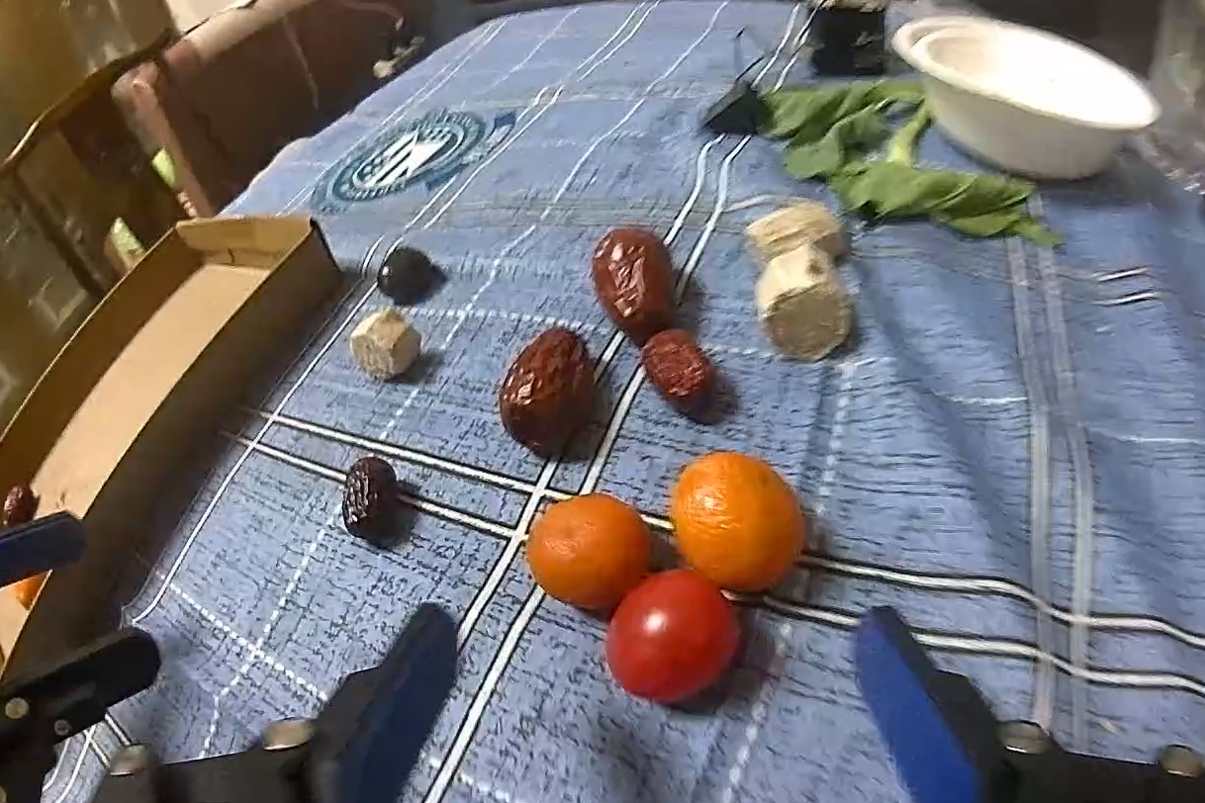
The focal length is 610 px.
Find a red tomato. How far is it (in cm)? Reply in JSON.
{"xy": [674, 635], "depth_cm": 12.5}
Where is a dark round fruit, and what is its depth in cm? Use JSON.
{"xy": [407, 274], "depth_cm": 24.5}
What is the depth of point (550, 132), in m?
0.336
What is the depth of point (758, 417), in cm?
18.4
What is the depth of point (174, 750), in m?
0.141
